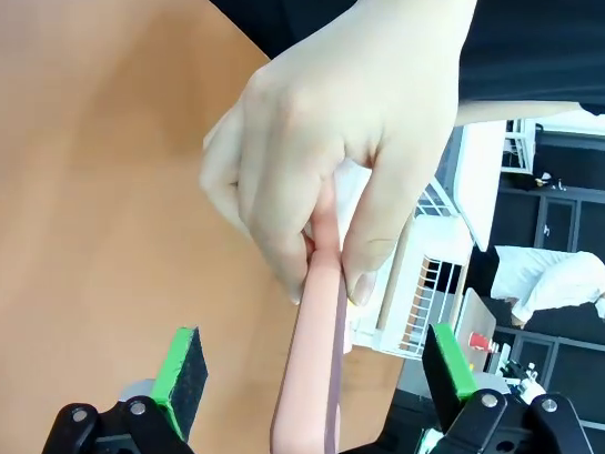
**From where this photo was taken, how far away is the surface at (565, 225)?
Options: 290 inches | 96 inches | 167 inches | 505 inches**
167 inches

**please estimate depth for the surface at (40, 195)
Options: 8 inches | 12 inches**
12 inches

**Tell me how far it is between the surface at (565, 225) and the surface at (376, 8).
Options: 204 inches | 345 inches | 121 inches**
204 inches

